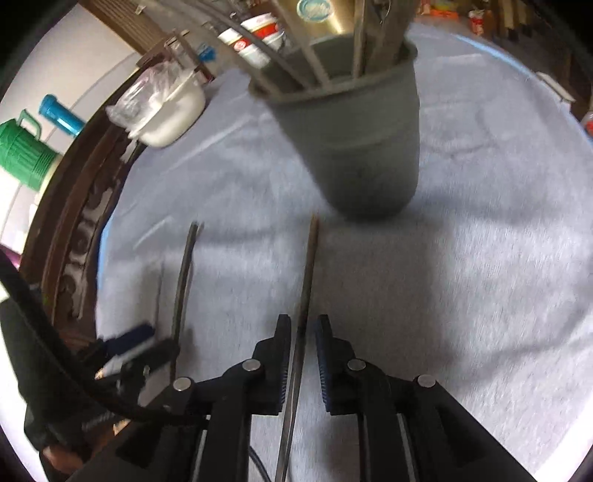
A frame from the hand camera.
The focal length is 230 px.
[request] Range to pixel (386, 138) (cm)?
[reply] 8.2 centimetres
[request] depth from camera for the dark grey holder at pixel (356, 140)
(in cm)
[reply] 8.1 centimetres
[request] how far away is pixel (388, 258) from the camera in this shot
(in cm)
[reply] 13.3 centimetres
